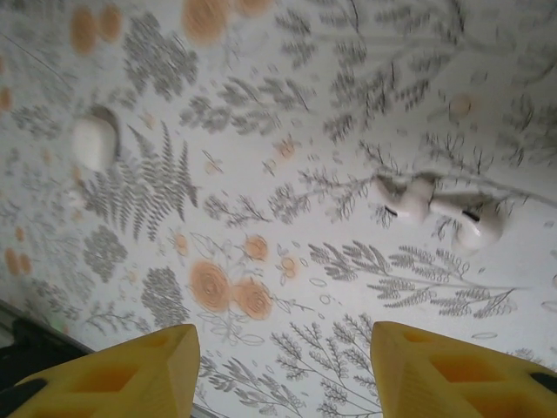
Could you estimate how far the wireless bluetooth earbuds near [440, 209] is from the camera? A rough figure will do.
approximately 17cm

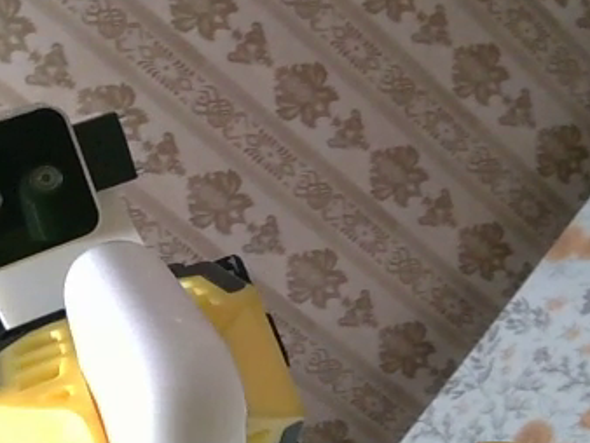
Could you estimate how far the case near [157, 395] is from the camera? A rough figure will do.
approximately 10cm

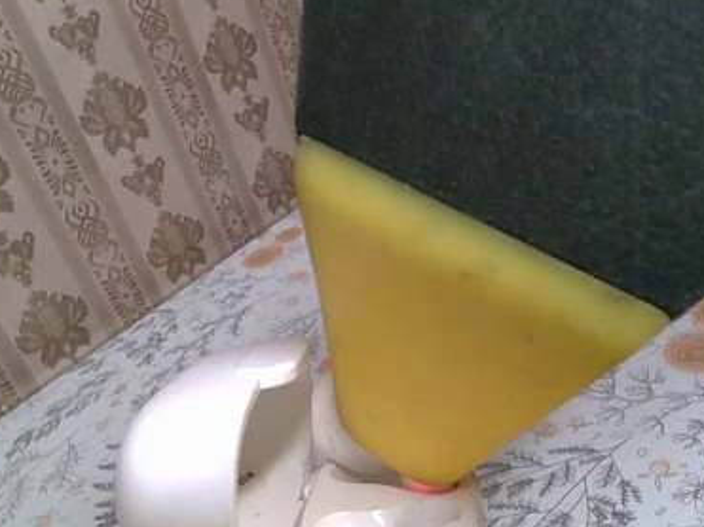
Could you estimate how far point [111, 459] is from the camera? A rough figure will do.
approximately 50cm

